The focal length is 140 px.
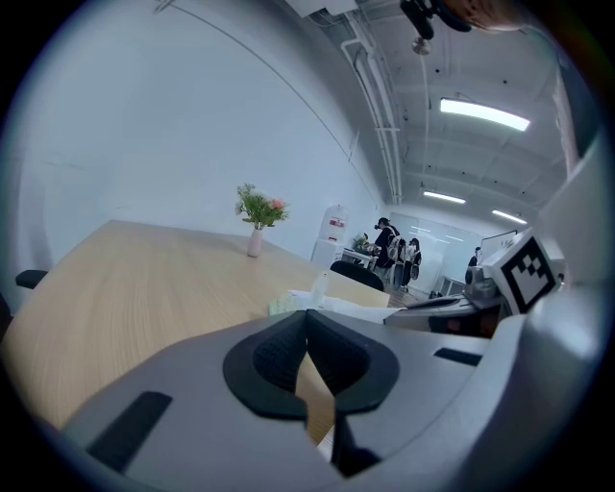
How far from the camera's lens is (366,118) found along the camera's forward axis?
2.026m

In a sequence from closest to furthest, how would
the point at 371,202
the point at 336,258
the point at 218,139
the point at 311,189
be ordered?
the point at 218,139
the point at 311,189
the point at 336,258
the point at 371,202

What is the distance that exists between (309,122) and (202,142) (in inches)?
40.86

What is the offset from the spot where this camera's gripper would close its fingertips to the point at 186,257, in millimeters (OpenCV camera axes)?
(-394, -10, 275)

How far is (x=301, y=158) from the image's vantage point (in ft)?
4.081

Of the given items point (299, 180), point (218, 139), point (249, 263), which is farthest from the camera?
point (299, 180)

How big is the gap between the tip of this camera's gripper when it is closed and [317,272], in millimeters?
577

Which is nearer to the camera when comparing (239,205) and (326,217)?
(239,205)

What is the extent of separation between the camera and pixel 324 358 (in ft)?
0.260

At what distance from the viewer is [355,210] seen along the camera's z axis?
8.395 feet

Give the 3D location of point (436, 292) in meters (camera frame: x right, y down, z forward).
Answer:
(3.734, 1.418, 3.231)

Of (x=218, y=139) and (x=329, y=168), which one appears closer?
(x=218, y=139)

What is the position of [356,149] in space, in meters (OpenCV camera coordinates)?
(0.780, -1.510, 2.013)

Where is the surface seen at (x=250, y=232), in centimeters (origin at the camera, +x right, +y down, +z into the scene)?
(-43.6, -8.8, 106.4)

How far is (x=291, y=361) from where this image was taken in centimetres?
7.8

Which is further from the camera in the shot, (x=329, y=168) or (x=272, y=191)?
(x=329, y=168)

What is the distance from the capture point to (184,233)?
0.619 metres

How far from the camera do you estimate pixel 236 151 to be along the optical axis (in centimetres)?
79.5

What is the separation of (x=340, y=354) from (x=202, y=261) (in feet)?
1.574

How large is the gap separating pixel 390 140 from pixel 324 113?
55.37 inches

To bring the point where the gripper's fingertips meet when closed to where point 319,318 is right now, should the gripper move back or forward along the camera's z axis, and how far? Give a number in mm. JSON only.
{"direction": "back", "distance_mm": 19}

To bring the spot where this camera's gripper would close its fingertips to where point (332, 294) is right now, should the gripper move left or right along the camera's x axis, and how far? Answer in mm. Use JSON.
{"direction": "right", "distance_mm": 74}

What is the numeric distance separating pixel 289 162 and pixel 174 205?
0.937 meters

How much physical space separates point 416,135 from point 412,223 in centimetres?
265.8

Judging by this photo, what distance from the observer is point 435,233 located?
367.8 cm

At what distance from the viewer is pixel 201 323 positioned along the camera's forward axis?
0.183 m

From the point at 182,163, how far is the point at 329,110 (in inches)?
63.82
